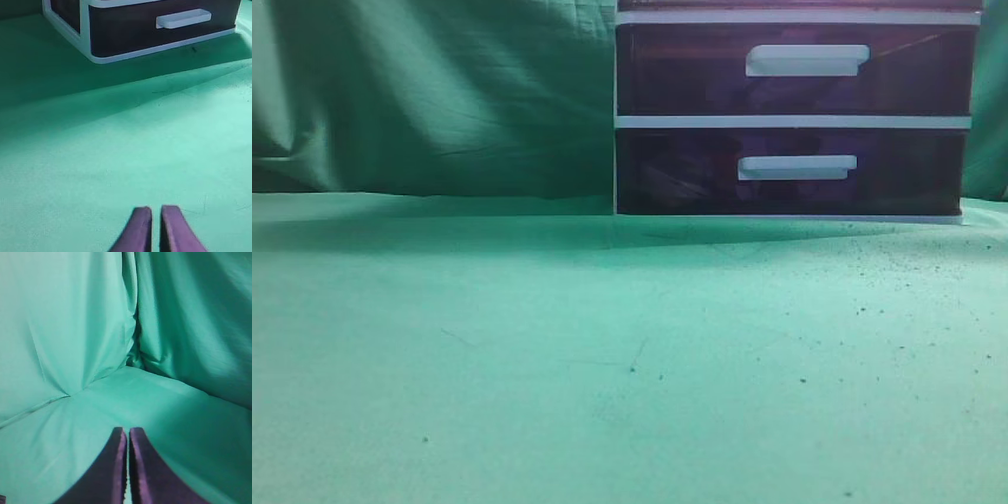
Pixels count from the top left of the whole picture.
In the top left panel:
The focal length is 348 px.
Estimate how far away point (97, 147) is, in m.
0.43
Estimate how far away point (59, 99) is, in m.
0.50
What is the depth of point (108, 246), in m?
0.33
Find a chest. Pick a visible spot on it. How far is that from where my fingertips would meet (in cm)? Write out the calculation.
Where the fingertips would meet: pixel (158, 233), depth: about 12.0 cm
Chest: pixel (137, 17), depth: about 58.3 cm
Ahead = object depth - fingertip depth = 58.3 - 12.0 = 46.3 cm
Right of the fingertips: about -2.5 cm
Down from the fingertips: about -23.8 cm
Distance = sqrt(ahead^2 + right^2 + down^2) = sqrt(46.3^2 + (-2.5)^2 + (-23.8)^2) = 52.1 cm
